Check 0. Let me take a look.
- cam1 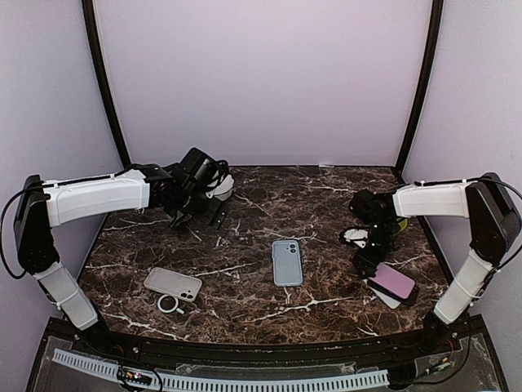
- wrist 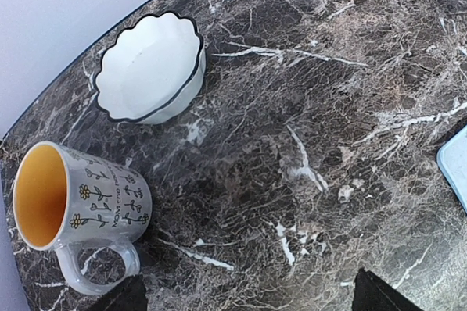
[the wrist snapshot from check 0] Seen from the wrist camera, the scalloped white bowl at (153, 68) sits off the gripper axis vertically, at 55 mm up.
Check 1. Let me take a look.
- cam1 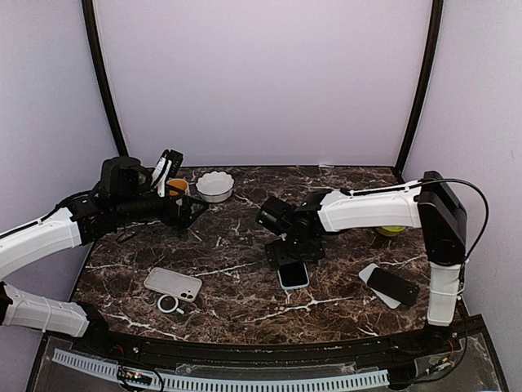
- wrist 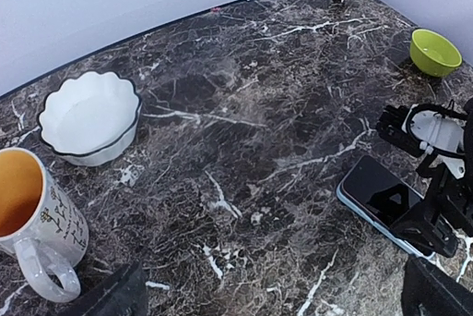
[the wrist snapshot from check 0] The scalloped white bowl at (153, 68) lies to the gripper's left.
